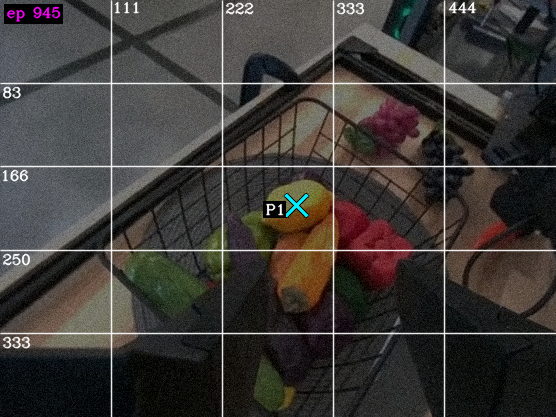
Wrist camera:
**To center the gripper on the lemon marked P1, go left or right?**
Left, I think.

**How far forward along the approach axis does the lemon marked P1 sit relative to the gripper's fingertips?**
26.6cm from the fingertips.

